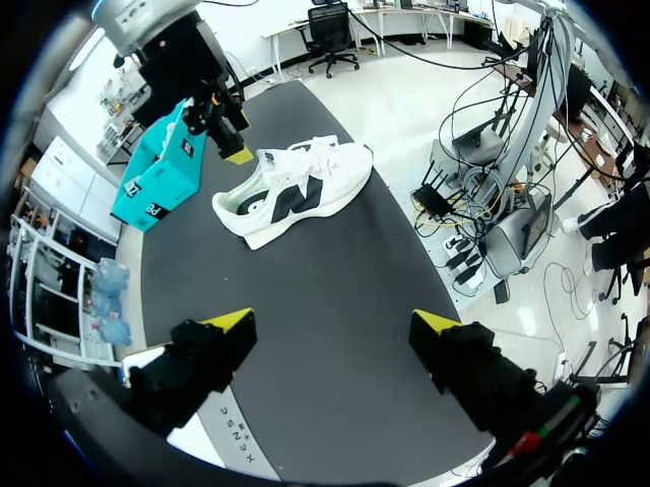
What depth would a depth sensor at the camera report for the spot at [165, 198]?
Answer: Depth: 0.46 m.
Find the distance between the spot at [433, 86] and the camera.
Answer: That's 1.61 m.
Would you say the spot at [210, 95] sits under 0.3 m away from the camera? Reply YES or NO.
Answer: YES.
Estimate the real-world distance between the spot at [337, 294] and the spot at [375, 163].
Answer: About 1.22 m.
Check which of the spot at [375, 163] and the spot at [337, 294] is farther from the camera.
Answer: That's the spot at [375, 163].
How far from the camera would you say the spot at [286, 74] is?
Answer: About 2.33 m from the camera.
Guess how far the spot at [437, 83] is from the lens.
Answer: Approximately 1.62 m.
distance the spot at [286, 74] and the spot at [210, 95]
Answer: About 3.14 m.
